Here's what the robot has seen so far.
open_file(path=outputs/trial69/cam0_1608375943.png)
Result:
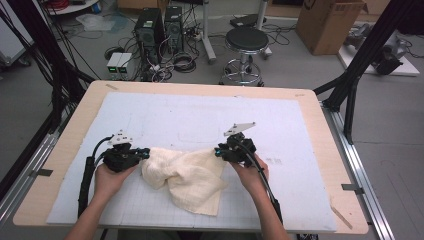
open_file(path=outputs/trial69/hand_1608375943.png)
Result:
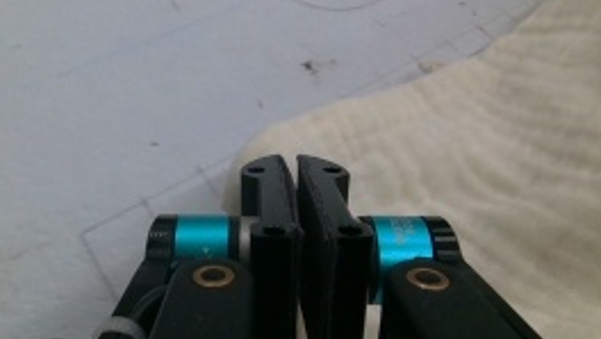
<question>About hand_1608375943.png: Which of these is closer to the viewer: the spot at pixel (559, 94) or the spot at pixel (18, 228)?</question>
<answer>spot at pixel (18, 228)</answer>
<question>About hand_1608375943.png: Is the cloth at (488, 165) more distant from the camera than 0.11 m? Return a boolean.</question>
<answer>True</answer>
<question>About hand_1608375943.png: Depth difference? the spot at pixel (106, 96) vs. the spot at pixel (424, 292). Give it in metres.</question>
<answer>0.086</answer>
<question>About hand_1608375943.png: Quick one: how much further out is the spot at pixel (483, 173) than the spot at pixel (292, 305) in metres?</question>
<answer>0.082</answer>
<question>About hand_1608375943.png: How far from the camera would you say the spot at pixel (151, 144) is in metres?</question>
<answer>0.151</answer>
